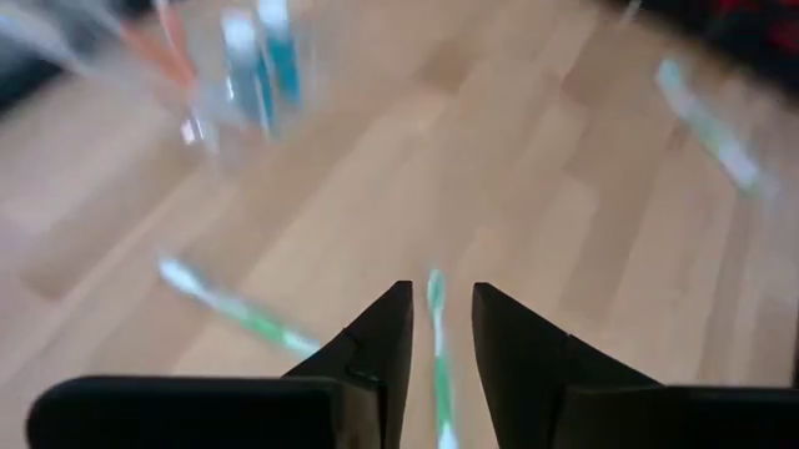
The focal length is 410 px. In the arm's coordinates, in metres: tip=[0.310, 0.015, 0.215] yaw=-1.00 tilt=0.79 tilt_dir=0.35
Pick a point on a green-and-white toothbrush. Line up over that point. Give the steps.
Green-and-white toothbrush: pixel (436, 337)
Spot straight below the gripper: (354, 370)
Gap right in the picture ≈ 0.064 m
Gap up in the picture ≈ 0.026 m
Picture right, in the arm's axes = (cos(yaw), sin(yaw)) = (cos(-1.00), sin(-1.00)) = (0.540, -0.841)
Picture up, in the arm's axes = (-sin(yaw), cos(yaw)) = (0.841, 0.540)
Move = gap right · picture right + gap up · picture up = 0.064 · (0.540, -0.841) + 0.026 · (0.841, 0.540) = (0.056, -0.040) m
Goal = tip + move = (0.310, 0.015) + (0.056, -0.040) = (0.366, -0.025) m
Distance to move = √(0.056² + (-0.040)²) = 0.069 m
Already lined up (within 0.02 m)? 0.069 ≥ 0.02, so no
